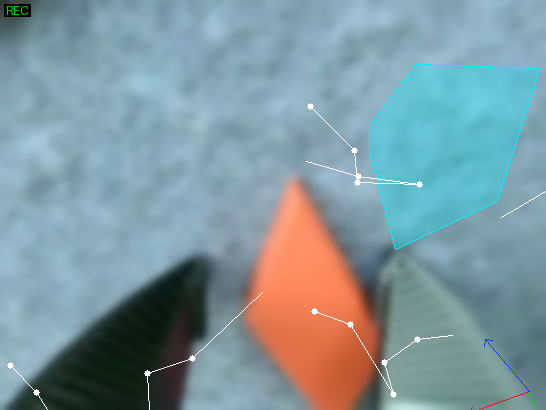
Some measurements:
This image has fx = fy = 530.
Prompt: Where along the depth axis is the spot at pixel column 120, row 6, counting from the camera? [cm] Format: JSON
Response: {"estimate_cm": 9.2}

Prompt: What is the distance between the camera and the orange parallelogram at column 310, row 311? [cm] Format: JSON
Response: {"estimate_cm": 12.0}

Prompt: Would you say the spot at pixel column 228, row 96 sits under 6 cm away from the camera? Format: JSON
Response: {"estimate": false}

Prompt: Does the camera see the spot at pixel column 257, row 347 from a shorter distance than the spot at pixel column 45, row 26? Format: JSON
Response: {"estimate": false}

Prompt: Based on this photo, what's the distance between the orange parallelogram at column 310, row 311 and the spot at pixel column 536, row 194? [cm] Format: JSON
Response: {"estimate_cm": 5.2}

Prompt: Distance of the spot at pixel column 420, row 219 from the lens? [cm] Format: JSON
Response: {"estimate_cm": 11.4}

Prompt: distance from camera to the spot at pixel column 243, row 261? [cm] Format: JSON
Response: {"estimate_cm": 12.0}

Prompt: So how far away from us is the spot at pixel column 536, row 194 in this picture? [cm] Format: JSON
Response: {"estimate_cm": 11.1}

